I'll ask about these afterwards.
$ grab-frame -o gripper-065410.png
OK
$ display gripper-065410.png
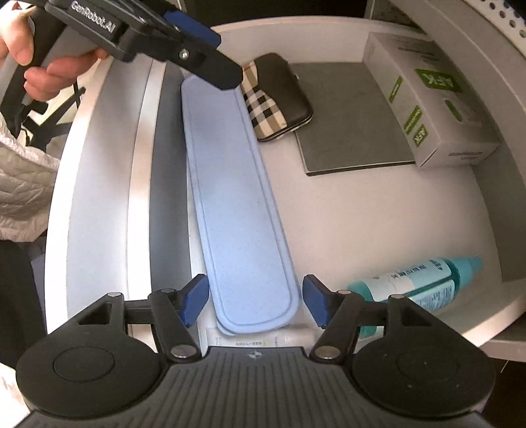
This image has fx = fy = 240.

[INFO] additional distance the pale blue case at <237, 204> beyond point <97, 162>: 52 millimetres
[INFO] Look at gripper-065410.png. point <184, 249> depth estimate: 191 millimetres
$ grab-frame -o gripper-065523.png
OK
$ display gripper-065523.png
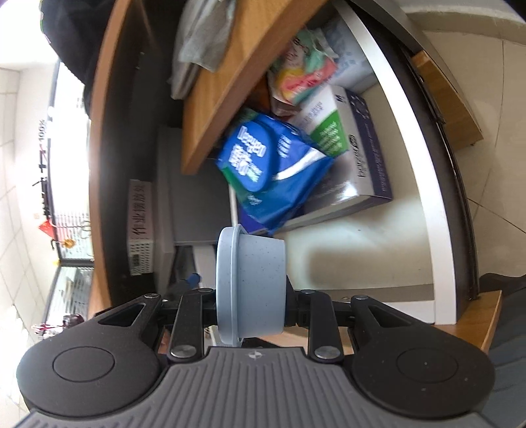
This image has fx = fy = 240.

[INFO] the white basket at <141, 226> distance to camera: 716 millimetres
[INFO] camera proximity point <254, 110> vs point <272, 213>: point <272, 213>
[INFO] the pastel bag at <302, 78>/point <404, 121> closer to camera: point <404, 121>
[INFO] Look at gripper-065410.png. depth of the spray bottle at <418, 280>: 143 millimetres
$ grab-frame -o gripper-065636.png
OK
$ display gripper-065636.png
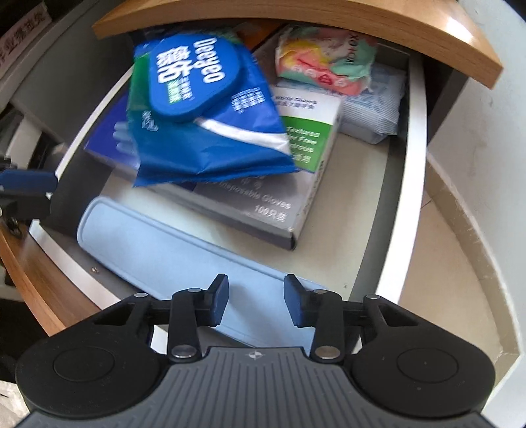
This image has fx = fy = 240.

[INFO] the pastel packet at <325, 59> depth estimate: 177 millimetres
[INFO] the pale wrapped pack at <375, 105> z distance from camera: 186 millimetres
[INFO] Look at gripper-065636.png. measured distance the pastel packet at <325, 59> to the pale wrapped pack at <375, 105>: 61 millimetres
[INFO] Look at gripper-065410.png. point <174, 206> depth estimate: 182 millimetres
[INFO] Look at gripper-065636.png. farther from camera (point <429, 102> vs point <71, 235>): point <71, 235>
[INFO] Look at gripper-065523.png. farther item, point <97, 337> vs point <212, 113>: point <212, 113>
